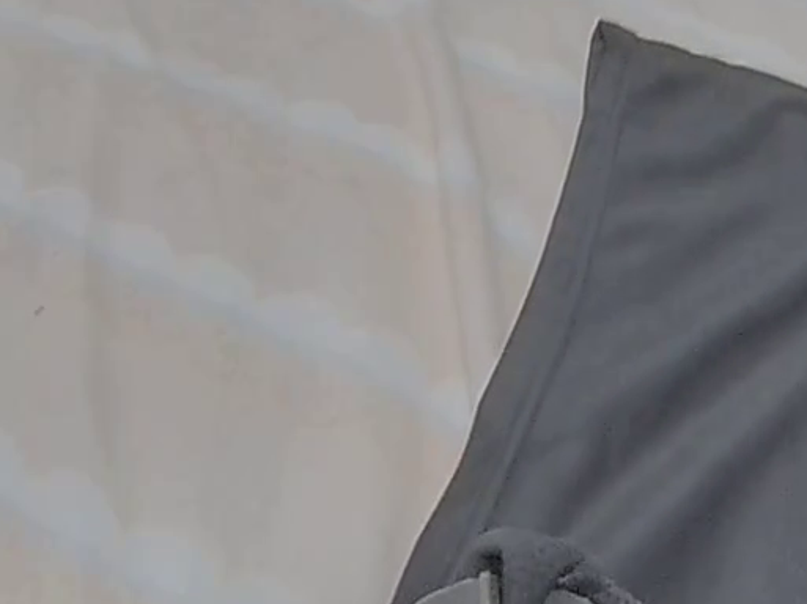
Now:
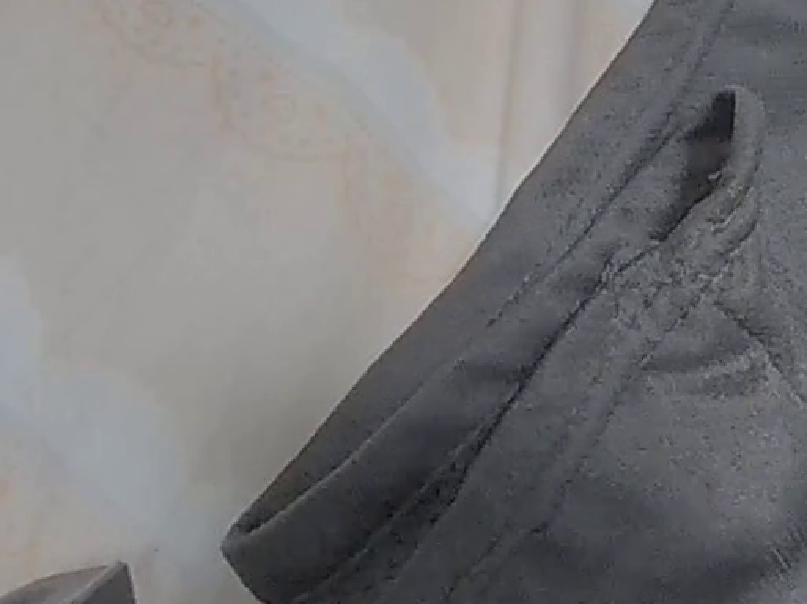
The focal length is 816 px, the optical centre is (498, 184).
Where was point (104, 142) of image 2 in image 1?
[223, 442]
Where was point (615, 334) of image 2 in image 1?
[563, 475]
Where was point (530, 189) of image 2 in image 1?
[490, 400]
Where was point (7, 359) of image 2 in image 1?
[202, 585]
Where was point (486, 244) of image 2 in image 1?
[471, 442]
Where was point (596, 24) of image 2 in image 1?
[509, 275]
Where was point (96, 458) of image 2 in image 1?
out of view
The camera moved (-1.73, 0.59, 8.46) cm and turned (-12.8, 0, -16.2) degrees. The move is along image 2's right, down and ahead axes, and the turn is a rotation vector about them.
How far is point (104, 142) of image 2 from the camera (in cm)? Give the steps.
In image 1: (223, 442)
Lens distortion: too large to triangulate
Estimated depth ≈ 12.5 cm
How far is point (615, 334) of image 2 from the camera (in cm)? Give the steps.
In image 1: (563, 475)
Lens distortion: too large to triangulate
Estimated depth ≈ 13.1 cm
